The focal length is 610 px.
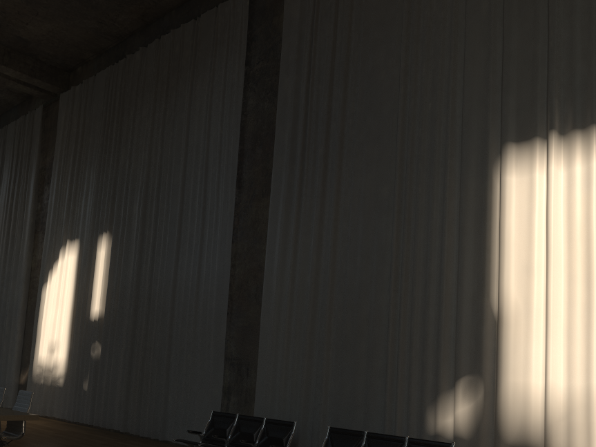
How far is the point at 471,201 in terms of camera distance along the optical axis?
779 cm

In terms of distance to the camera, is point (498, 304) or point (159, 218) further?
point (159, 218)

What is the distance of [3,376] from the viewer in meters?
16.5

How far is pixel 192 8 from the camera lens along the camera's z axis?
13.7m

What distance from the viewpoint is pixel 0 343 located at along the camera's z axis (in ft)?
55.8

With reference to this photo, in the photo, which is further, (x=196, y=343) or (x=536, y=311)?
(x=196, y=343)

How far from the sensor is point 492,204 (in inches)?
299

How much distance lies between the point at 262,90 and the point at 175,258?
3587mm

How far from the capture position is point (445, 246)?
785 cm

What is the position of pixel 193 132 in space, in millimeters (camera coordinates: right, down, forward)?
(-2097, -1784, 12473)

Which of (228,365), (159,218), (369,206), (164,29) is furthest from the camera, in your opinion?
(164,29)

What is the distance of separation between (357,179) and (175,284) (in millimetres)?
4566

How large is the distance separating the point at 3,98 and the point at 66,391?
1018 centimetres

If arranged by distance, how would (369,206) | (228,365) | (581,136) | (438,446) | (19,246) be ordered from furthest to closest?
(19,246), (228,365), (369,206), (581,136), (438,446)

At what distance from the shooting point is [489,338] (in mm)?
7206

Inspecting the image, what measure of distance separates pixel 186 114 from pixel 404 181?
18.6 feet

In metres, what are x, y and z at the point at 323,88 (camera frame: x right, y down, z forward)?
(0.41, -2.15, 10.08)

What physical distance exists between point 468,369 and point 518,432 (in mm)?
945

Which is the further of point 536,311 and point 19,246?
point 19,246

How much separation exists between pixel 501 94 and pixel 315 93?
3280mm

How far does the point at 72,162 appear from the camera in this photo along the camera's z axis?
15.9 meters

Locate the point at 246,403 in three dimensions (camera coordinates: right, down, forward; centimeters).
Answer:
(-87, 303, 1001)

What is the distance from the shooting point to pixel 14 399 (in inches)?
629
